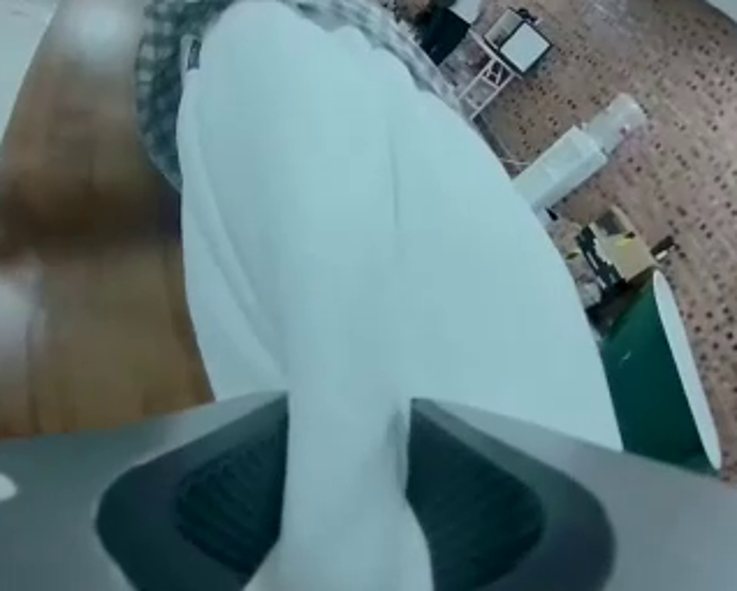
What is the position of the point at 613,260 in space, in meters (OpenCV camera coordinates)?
(1.691, -0.181, 2.170)

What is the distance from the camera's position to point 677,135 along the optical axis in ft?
6.573

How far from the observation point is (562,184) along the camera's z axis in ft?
8.177

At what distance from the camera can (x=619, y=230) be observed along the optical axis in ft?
7.042

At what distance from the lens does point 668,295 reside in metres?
2.028

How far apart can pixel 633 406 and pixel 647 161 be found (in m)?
1.837

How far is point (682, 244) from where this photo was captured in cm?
206.9

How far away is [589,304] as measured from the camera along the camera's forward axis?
7.156ft

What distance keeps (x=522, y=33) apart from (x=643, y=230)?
7.005 ft

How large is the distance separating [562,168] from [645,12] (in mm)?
1748

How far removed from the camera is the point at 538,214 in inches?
107.02

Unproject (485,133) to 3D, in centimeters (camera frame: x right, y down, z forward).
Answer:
(127.7, -170.3, 340.9)

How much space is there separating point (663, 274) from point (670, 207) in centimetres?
50.5

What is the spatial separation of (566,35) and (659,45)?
942mm

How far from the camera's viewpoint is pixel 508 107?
318.6cm

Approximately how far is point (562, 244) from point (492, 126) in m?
1.691

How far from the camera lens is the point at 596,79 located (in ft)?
8.039

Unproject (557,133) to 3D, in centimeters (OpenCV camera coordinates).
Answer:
(177.0, -143.5, 280.1)
